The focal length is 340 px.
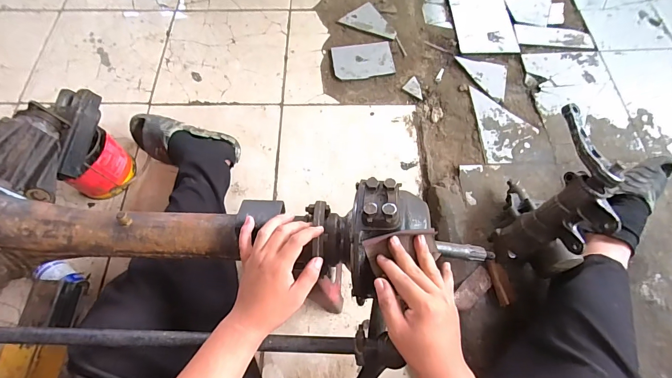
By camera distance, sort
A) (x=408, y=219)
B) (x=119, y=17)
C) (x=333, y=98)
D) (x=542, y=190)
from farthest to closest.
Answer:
(x=119, y=17), (x=333, y=98), (x=542, y=190), (x=408, y=219)

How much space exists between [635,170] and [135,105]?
1.316 meters

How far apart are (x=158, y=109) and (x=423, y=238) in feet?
2.964

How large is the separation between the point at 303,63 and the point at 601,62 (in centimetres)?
90.6

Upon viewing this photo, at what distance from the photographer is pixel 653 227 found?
32.66 inches

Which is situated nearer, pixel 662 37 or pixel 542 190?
pixel 542 190

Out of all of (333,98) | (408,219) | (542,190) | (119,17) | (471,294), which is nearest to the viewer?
(408,219)

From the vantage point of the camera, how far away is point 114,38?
1118 millimetres

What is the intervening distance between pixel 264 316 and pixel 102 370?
9.65 inches

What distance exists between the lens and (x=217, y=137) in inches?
35.53

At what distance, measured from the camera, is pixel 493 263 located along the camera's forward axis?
0.791 metres

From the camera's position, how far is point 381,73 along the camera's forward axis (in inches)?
41.37

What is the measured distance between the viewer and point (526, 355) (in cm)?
60.0

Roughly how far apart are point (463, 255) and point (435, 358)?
245mm

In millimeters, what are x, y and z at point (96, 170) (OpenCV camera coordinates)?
(-570, -43, 815)

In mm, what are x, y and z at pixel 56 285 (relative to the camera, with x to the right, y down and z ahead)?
(-546, 188, 668)

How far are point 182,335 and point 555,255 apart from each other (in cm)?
69.8

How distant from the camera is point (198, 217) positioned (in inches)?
21.22

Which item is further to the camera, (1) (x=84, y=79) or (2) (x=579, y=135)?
(1) (x=84, y=79)

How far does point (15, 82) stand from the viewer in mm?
1037

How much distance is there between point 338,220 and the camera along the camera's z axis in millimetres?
540

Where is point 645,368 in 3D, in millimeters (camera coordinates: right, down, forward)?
(667, 387, 736)

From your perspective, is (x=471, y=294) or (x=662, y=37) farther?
(x=662, y=37)
